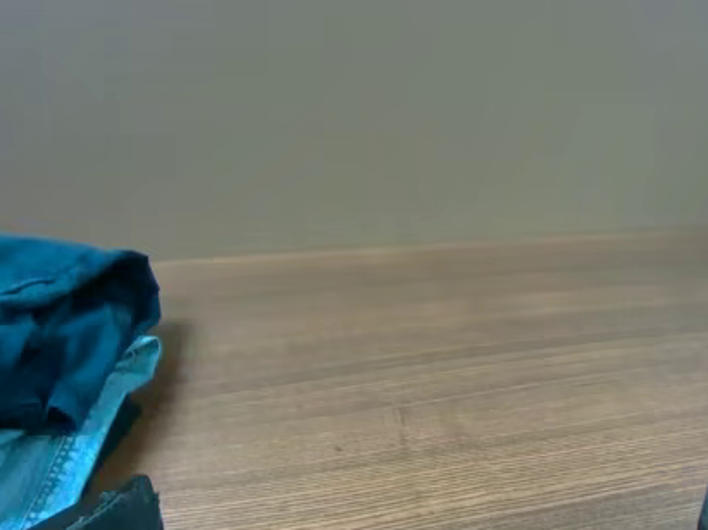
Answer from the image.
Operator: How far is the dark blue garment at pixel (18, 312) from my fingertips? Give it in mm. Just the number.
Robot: 308
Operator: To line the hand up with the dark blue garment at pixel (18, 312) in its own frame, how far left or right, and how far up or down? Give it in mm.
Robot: 227 to the left / 64 down
